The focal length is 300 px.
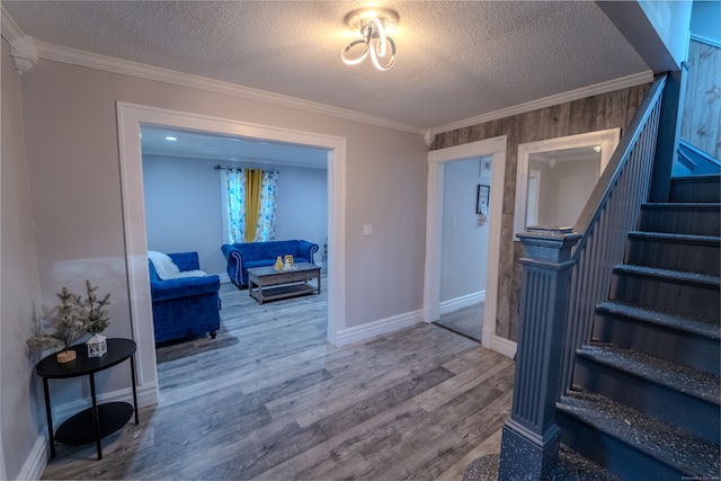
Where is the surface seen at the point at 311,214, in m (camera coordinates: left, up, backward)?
(1.13, 0.60, -6.97)

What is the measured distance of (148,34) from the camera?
5.36 feet

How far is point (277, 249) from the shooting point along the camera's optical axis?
19.8 feet

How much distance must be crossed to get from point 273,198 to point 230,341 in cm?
365

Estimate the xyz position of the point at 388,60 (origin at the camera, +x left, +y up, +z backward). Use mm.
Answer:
(-172, 1125, -1879)

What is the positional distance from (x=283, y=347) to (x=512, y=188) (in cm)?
272

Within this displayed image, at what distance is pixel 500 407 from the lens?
218cm

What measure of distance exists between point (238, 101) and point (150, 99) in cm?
58

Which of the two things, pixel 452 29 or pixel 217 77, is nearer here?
pixel 452 29

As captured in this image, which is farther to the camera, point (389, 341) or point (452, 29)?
point (389, 341)

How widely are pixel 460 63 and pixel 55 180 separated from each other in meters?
2.59

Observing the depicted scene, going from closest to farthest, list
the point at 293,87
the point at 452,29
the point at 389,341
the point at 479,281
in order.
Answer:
the point at 452,29 < the point at 293,87 < the point at 389,341 < the point at 479,281

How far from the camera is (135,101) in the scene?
200 cm

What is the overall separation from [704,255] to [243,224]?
19.9 ft

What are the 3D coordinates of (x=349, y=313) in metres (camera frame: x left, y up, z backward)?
(0.11, -0.77, -3.15)

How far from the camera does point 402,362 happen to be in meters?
2.80

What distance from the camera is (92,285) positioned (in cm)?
196

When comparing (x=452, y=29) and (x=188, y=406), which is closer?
(x=452, y=29)

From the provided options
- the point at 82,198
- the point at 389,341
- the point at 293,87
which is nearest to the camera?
the point at 82,198

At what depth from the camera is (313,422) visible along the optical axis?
201 centimetres

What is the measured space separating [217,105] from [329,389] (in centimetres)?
236

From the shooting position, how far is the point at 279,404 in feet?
7.18

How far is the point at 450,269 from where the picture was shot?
4.12 meters
